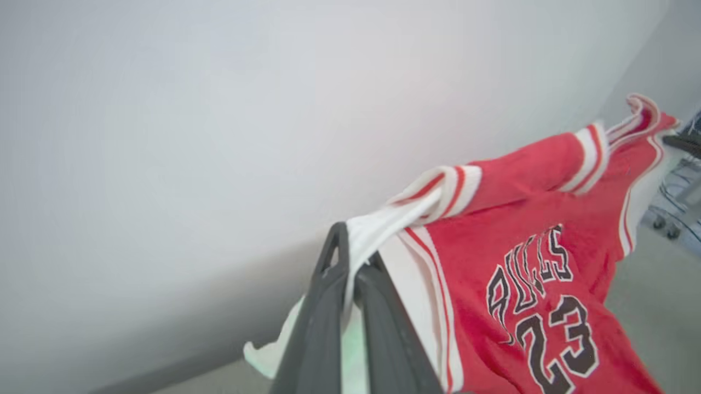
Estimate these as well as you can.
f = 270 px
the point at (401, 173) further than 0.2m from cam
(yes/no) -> yes
